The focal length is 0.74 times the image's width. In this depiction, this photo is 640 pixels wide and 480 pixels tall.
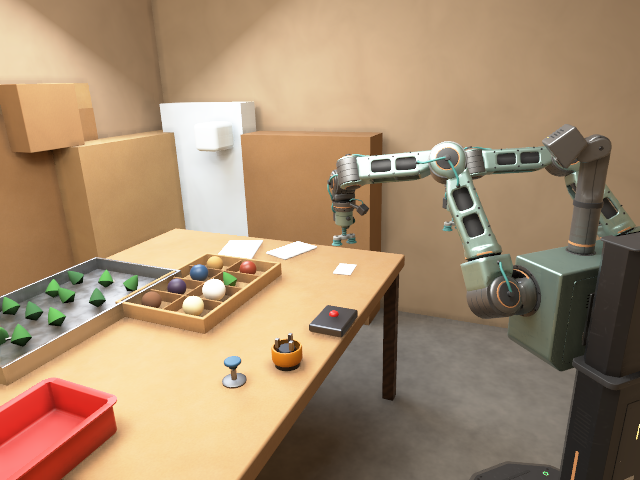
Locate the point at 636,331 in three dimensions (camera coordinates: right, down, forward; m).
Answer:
(0.693, 0.200, 1.041)

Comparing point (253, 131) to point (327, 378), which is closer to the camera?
point (327, 378)

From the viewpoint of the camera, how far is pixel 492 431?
221.6cm

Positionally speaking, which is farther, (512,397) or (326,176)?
(326,176)

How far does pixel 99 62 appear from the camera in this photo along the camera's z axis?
3.090 metres

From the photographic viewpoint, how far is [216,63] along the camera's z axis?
338.2cm

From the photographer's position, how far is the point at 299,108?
3234 mm

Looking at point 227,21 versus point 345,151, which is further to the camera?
point 227,21

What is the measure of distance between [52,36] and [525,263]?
2.898 m

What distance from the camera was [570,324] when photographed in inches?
44.52

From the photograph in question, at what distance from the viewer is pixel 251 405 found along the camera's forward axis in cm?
122.7

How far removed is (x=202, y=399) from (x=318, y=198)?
1.962m

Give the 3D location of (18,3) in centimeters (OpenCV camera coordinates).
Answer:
(-163.4, -128.2, 257.6)

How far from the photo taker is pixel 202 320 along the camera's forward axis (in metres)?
1.565

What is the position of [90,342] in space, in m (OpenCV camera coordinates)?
(-0.750, 0.335, 1.554)

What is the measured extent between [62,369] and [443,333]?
229.9 cm

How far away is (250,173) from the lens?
3.216 m

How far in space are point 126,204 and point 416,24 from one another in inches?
83.44

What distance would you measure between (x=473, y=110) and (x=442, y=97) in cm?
19.9

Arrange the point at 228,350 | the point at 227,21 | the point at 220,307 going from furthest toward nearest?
1. the point at 227,21
2. the point at 220,307
3. the point at 228,350

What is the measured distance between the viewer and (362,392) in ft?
8.267

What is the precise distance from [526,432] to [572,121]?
1.657 m

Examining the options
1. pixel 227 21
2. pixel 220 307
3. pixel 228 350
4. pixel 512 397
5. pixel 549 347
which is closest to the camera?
pixel 549 347
